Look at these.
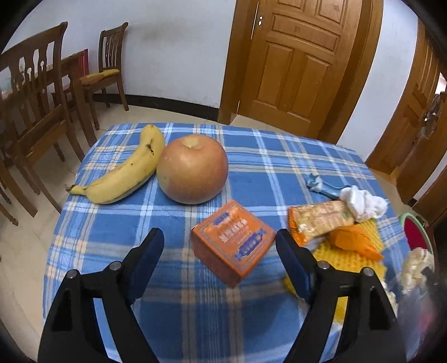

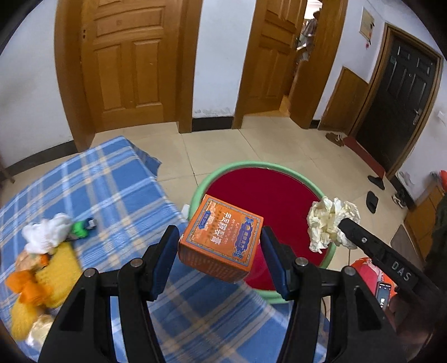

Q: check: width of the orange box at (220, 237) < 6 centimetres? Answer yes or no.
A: Yes.
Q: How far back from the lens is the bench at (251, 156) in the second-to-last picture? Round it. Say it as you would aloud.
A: Twenty-four centimetres.
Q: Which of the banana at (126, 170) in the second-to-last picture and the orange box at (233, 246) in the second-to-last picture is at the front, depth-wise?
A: The orange box.
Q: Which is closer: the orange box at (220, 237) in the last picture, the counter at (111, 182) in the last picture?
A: The orange box.
